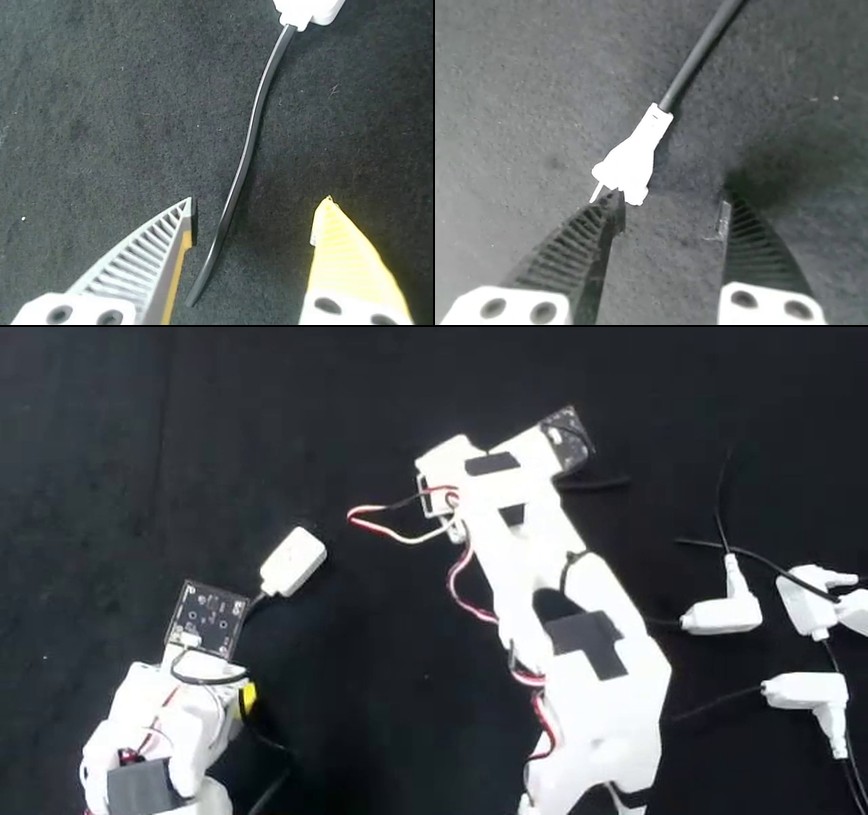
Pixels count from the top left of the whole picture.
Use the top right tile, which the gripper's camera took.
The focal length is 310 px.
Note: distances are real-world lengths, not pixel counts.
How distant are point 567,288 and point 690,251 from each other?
0.067 metres

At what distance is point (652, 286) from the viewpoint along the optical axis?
15.4 centimetres

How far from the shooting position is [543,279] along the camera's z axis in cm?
8.4

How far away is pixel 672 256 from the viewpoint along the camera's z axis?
0.141 meters

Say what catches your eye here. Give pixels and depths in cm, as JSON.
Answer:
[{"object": "small white two-prong plug", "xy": [628, 166], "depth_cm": 12.9}]

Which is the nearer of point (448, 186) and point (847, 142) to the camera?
point (847, 142)

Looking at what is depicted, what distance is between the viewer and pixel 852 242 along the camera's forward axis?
0.101 metres

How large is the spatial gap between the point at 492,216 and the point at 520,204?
3.5cm

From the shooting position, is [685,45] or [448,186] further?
[448,186]

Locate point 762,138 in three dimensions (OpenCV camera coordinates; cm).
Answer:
(3.8, -0.7, 10.3)

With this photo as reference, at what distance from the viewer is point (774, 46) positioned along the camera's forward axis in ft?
0.303

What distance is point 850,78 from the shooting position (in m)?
0.086

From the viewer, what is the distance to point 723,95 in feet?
0.343

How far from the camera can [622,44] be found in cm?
11.6

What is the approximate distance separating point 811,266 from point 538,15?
0.145m

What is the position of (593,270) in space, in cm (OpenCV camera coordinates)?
(-1.6, 3.3, 9.1)

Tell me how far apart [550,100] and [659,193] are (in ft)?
0.219

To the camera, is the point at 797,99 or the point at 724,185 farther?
the point at 724,185
